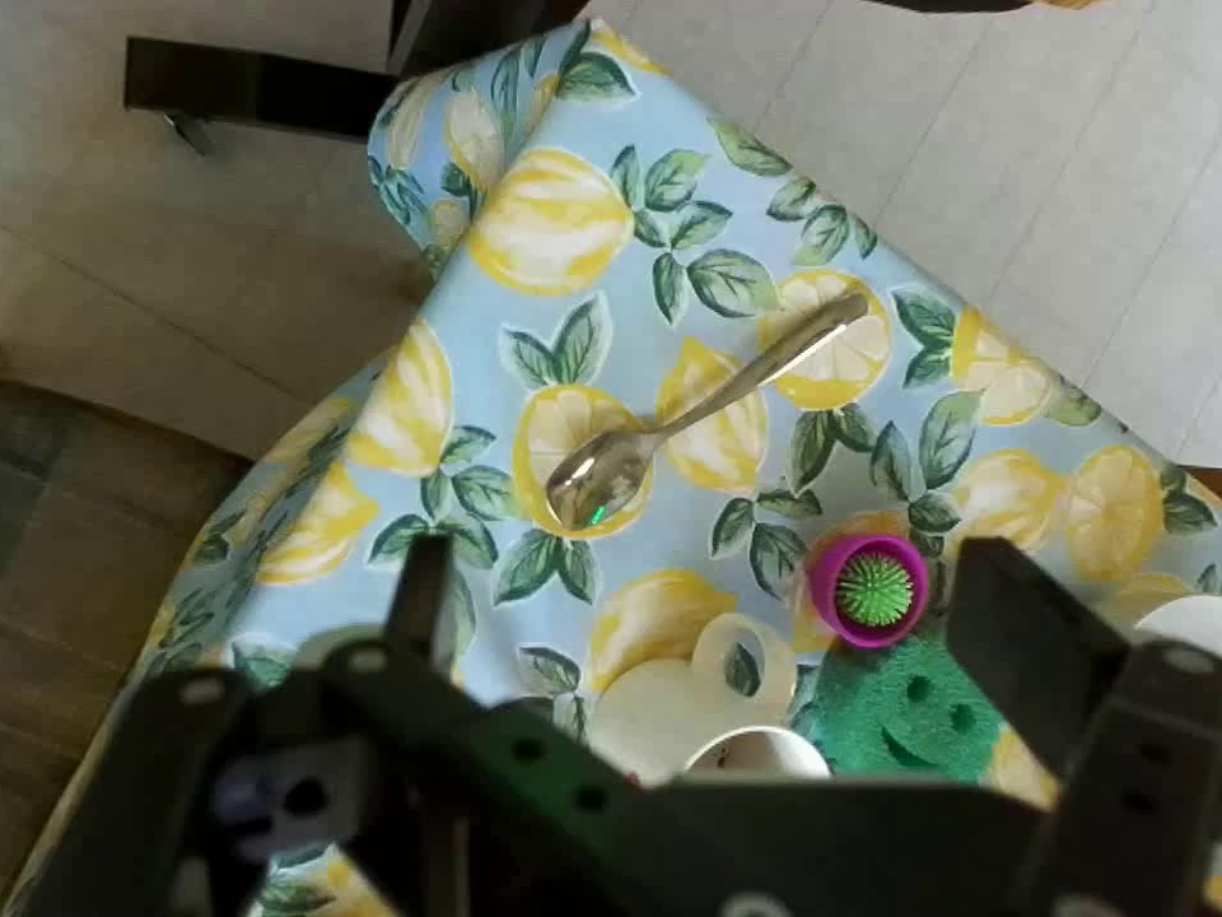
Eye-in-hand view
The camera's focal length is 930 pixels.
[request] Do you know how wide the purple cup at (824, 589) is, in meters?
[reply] 0.064
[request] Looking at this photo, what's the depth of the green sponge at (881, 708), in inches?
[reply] 18.9
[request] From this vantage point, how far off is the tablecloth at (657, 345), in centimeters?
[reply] 47.2
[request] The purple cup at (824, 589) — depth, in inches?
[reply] 19.0
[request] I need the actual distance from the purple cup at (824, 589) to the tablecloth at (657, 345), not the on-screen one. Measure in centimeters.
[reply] 15.2
